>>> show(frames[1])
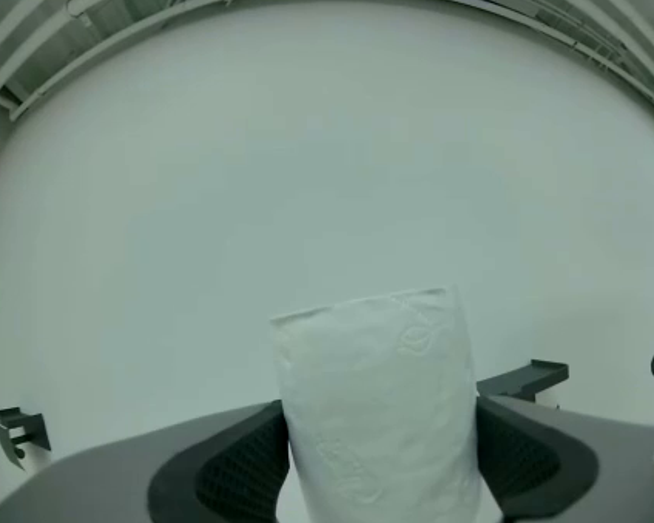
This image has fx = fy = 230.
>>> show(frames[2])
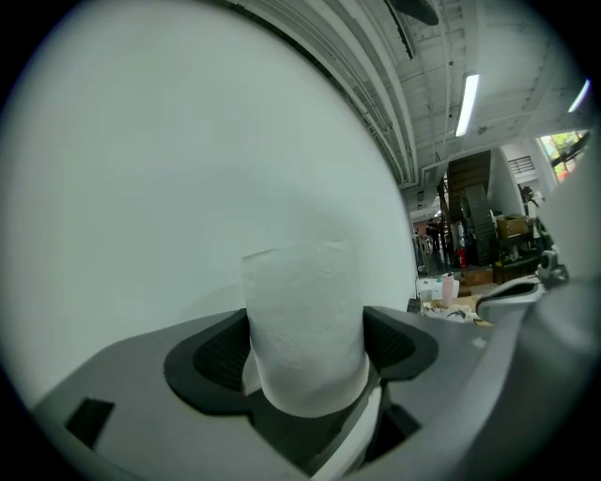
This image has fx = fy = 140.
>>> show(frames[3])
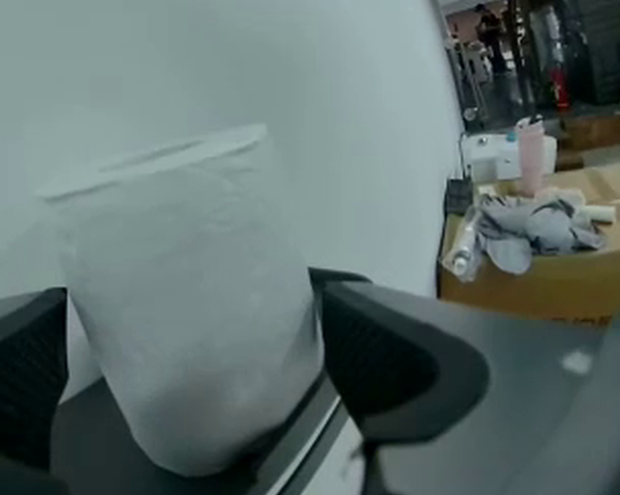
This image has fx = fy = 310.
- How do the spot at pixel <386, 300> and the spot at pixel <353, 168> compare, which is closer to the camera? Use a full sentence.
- Between the spot at pixel <386, 300> and the spot at pixel <353, 168>, the lens is nearest to the spot at pixel <386, 300>.
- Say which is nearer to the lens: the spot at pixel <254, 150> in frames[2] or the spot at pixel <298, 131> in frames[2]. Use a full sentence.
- Of the spot at pixel <254, 150> in frames[2] and the spot at pixel <298, 131> in frames[2], the camera is closer to the spot at pixel <254, 150> in frames[2].
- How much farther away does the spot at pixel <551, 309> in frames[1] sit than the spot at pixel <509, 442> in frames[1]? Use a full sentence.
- Along the depth axis, the spot at pixel <551, 309> in frames[1] lies beyond the spot at pixel <509, 442> in frames[1] by 26.1 centimeters.
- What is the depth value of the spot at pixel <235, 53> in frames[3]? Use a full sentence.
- The spot at pixel <235, 53> in frames[3] sits 19.5 centimeters from the camera.
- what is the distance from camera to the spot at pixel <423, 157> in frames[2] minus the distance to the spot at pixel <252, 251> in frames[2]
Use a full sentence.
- The depth gap between the spot at pixel <252, 251> in frames[2] and the farther spot at pixel <423, 157> in frames[2] is 196.7 centimeters.
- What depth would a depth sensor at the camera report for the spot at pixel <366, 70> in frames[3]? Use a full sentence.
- The spot at pixel <366, 70> in frames[3] has a depth from the camera of 45.1 centimeters.
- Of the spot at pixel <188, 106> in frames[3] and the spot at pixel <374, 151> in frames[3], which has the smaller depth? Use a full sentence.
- Weighing the spot at pixel <188, 106> in frames[3] against the spot at pixel <374, 151> in frames[3] for camera distance, the nearer is the spot at pixel <188, 106> in frames[3].
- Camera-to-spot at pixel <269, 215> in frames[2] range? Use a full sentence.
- The camera's distance to the spot at pixel <269, 215> in frames[2] comes out to 16.9 centimeters.
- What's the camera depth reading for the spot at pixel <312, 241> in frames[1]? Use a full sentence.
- From the look of it, the spot at pixel <312, 241> in frames[1] is 38.9 centimeters from the camera.
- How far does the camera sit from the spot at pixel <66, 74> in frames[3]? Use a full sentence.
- Looking through the camera, the spot at pixel <66, 74> in frames[3] is about 9.4 centimeters away.
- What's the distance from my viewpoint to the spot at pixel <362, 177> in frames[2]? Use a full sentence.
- Relative to the camera, the spot at pixel <362, 177> in frames[2] sits at a depth of 50.6 centimeters.
